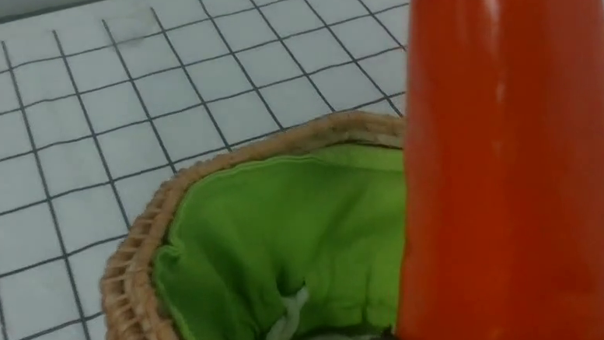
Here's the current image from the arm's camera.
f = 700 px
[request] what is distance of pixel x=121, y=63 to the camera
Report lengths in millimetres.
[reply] About 552 millimetres.
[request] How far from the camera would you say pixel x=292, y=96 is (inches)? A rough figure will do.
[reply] 20 inches, roughly.
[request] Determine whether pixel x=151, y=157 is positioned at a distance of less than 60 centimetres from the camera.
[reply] yes
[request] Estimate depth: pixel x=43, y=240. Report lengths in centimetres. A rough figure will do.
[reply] Its depth is about 41 centimetres.
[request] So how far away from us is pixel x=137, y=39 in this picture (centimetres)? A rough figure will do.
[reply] I'd estimate 58 centimetres.
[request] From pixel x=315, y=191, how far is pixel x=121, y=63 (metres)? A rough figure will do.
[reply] They're about 0.30 metres apart.
